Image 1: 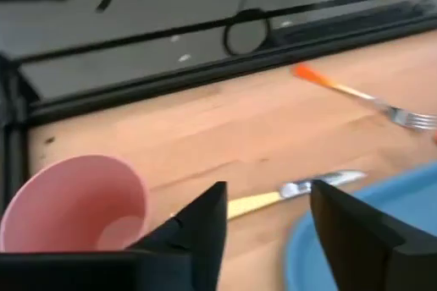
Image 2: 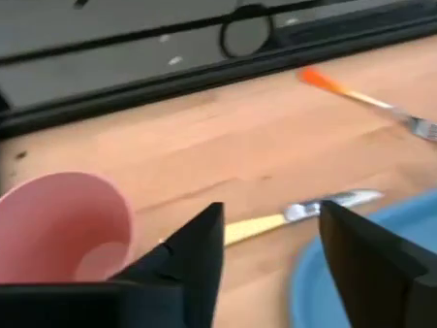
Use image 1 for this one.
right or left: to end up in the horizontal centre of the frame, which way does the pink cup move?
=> Right
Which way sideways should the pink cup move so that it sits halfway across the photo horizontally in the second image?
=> Right
